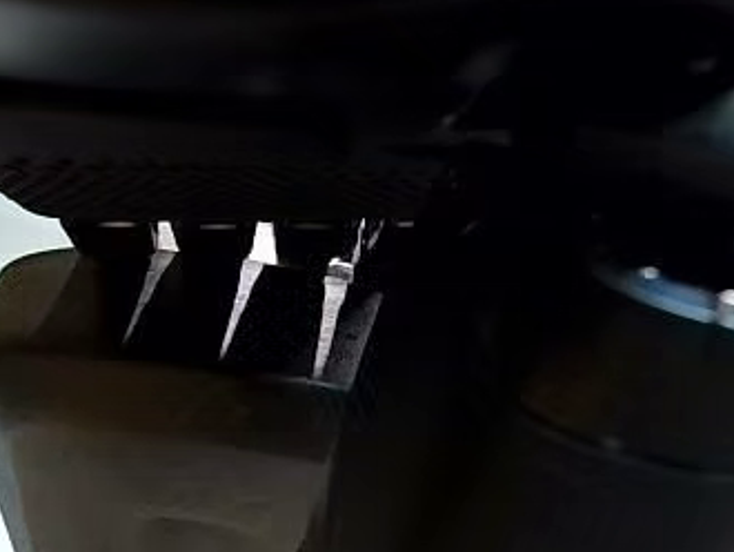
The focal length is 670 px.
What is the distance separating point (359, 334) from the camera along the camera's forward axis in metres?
0.094

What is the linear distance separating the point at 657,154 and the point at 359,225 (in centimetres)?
4.3

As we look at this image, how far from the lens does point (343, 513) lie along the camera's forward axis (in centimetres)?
7.4

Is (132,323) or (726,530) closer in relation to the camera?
(726,530)

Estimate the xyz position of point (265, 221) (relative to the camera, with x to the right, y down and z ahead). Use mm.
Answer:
(-13, -7, 84)

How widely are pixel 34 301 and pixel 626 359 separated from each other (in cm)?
8.0

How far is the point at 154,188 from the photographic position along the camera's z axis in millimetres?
78

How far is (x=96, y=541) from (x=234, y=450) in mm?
34

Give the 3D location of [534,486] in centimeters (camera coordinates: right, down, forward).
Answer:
(1.4, 1.7, 5.7)

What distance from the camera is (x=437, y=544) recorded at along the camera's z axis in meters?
0.061

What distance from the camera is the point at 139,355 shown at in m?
0.092

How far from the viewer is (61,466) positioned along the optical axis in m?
0.095

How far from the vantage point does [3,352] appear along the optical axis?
90 mm

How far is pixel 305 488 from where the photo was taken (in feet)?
0.317

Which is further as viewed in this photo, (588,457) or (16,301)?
(16,301)

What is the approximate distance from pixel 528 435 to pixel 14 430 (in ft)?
0.244

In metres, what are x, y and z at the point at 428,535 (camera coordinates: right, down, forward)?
(0.006, 0.024, 0.062)

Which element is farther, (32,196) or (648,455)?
(32,196)

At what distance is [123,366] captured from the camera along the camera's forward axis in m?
0.091

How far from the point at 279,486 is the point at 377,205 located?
0.151 ft
